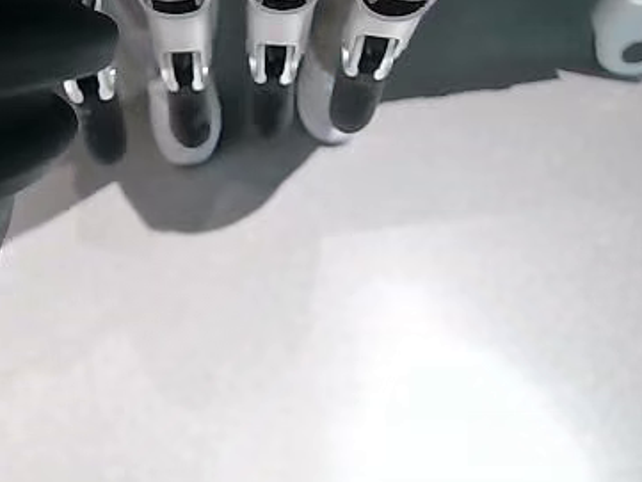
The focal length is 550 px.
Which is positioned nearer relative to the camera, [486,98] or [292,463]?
[292,463]

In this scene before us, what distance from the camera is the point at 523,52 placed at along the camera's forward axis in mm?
795

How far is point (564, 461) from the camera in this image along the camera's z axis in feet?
1.86

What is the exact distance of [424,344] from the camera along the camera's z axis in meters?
0.61

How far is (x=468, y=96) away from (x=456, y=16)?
148mm

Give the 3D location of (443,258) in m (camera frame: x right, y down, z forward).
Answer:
(0.135, 0.020, 0.652)

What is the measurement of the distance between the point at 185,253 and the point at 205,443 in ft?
0.70

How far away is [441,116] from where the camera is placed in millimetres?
740

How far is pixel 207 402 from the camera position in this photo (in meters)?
0.57

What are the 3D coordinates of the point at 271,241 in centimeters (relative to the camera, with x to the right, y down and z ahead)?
(-6.1, 0.1, 65.0)

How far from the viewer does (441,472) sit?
555 mm

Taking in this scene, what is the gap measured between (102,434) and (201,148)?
356 mm

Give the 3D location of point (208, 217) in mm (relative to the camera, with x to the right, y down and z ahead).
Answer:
(-139, -28, 661)

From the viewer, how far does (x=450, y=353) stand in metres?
0.60

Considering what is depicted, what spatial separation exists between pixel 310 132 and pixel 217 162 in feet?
0.42

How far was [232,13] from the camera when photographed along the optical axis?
80.4 centimetres

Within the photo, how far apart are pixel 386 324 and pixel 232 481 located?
0.741ft

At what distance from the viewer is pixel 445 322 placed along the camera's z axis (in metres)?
0.62

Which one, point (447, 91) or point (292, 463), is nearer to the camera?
point (292, 463)

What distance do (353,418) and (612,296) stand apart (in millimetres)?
309
